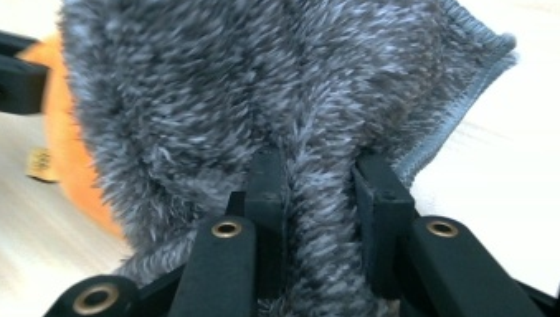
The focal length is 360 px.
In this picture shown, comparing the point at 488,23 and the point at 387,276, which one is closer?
the point at 387,276

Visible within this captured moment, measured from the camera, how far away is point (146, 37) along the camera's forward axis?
8.9 cm

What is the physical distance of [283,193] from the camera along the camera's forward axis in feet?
0.27

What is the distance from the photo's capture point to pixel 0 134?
0.25 m

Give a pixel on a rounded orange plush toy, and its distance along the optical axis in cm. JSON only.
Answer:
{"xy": [68, 149], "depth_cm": 13.0}

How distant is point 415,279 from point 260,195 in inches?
1.38

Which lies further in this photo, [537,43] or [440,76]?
[537,43]

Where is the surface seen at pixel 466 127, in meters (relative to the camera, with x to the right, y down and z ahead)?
(0.103, -0.017, 0.196)

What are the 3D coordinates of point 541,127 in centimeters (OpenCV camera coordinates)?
(14.0, -1.6, 18.9)

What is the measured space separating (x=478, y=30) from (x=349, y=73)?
2.62 inches

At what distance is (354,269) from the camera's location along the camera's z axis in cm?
8.4

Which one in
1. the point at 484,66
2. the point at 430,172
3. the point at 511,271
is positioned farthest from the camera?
the point at 430,172

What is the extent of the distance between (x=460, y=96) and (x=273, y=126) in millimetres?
74

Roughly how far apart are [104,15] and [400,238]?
0.09m

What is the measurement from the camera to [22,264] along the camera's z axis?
200 millimetres

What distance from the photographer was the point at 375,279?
8.0 centimetres

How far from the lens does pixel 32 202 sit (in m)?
0.22

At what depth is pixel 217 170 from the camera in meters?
0.10
